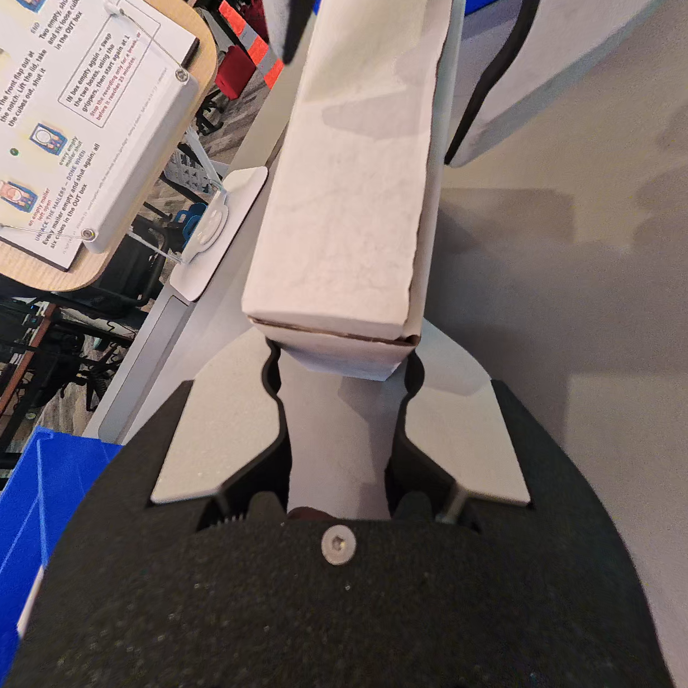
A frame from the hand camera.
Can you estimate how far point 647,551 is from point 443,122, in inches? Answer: 6.4
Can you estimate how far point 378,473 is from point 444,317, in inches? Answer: 3.9
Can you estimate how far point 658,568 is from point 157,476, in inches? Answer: 6.2
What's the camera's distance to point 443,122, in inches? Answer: 3.8
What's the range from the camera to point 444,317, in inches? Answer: 6.9
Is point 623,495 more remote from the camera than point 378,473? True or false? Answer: False.
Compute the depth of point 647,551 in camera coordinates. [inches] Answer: 3.9
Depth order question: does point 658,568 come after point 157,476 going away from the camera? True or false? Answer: True.
